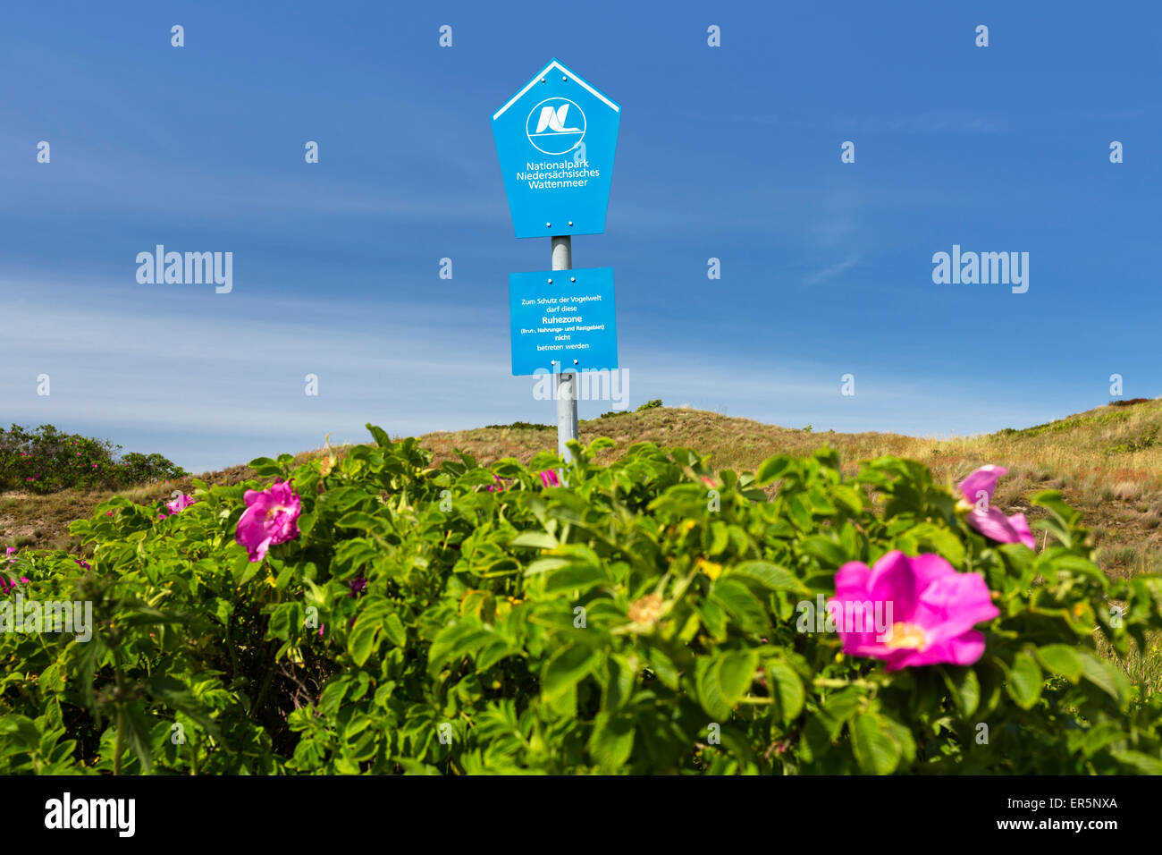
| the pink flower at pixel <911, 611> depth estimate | 40 cm. |
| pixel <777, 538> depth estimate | 46 cm. |
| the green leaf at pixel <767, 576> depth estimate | 40 cm. |
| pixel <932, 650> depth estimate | 38 cm. |
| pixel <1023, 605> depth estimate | 42 cm. |
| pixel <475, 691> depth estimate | 51 cm. |
